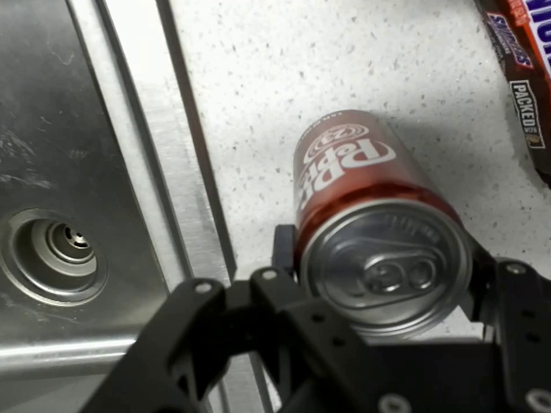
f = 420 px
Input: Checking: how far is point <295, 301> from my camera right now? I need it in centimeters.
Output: 10.6 centimeters.
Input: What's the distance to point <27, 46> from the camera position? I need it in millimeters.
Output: 348 millimeters.
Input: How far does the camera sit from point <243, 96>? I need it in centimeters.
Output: 22.2 centimeters.
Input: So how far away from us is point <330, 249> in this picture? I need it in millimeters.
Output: 135 millimeters.
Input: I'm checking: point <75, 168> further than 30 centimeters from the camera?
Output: Yes.
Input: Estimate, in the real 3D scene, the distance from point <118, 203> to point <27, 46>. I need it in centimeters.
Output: 15.1 centimeters.
